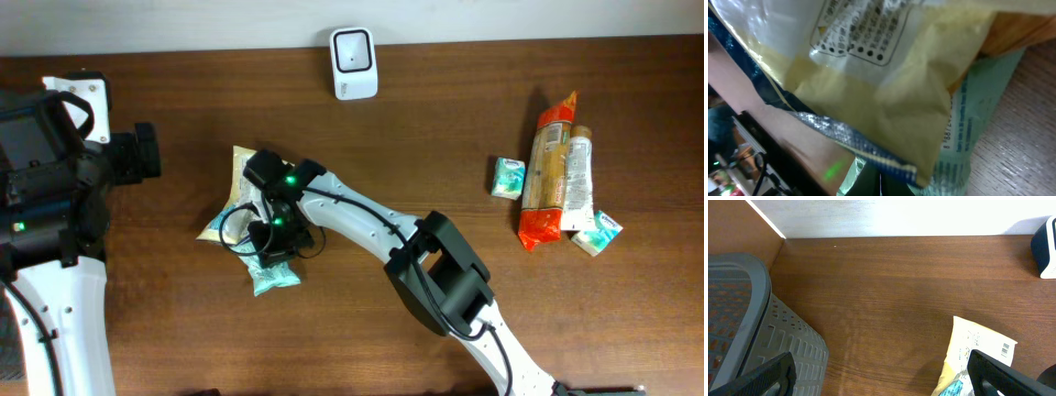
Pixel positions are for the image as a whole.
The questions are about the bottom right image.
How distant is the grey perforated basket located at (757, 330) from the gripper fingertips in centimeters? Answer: roughly 14.9 centimeters
